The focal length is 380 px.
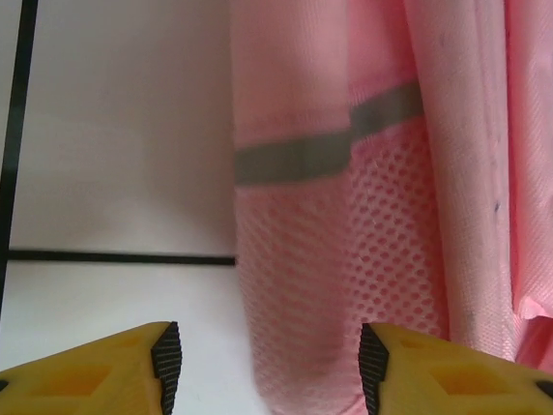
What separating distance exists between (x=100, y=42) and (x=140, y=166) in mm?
42

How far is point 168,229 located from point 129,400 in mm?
73

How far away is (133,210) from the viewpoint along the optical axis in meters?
0.12

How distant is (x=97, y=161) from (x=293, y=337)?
0.08 m

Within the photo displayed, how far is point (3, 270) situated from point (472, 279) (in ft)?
0.43

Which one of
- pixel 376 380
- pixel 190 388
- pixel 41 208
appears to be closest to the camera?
pixel 376 380

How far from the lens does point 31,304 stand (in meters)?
0.11

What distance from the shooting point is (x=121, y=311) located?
121mm

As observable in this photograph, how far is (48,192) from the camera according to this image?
0.366ft

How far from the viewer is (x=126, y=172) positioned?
0.402ft

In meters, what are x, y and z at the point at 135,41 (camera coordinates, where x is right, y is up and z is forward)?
(-0.047, 0.055, 0.124)

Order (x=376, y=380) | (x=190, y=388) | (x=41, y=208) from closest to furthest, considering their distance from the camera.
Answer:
(x=376, y=380)
(x=41, y=208)
(x=190, y=388)

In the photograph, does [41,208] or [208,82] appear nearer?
[41,208]

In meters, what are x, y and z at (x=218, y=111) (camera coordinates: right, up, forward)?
(-0.021, 0.035, 0.139)

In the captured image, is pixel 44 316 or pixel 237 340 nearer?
pixel 44 316

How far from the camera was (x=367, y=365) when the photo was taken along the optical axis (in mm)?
89

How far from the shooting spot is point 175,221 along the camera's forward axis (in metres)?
0.13

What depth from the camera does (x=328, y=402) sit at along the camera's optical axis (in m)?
0.10

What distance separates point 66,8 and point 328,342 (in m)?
0.13

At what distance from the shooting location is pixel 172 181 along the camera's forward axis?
0.427 feet

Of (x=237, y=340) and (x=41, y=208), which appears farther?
(x=237, y=340)

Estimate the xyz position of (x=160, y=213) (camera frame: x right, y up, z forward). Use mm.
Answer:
(-39, -2, 128)

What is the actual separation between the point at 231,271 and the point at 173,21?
0.09 meters
